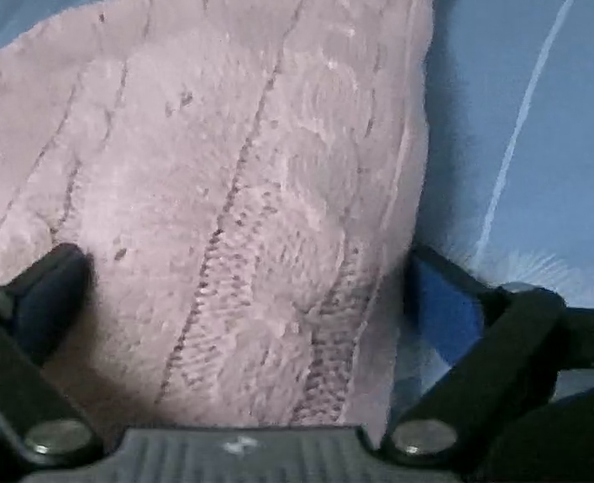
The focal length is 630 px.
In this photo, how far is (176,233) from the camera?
13.1 cm

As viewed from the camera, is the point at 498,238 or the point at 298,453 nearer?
the point at 298,453

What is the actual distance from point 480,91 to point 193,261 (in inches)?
4.55

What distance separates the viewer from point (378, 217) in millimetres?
130

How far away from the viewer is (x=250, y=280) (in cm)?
12.0

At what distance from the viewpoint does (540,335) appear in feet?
0.277

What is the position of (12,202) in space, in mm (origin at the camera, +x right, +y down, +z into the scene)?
(-77, -8, 158)

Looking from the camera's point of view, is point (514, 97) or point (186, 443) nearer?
point (186, 443)

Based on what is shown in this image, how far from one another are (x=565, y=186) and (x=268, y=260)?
0.088 metres

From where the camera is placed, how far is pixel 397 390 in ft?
0.440

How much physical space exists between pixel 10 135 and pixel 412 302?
129mm

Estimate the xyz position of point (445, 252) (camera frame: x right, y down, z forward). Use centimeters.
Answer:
(4.0, 0.4, 16.6)

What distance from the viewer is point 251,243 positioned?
0.409 feet

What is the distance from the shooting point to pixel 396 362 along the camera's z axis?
13.7cm

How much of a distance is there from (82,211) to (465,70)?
131 mm

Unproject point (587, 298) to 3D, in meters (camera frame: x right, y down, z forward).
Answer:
(0.070, 0.016, 0.139)

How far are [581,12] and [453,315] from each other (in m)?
0.136

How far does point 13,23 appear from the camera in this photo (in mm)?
444

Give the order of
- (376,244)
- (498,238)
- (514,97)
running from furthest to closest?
(514,97) → (498,238) → (376,244)

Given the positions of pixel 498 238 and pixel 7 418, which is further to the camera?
pixel 498 238

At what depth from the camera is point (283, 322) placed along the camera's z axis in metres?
0.114

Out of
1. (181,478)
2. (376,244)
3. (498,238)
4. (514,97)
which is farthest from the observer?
(514,97)

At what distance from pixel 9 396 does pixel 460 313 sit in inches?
2.96
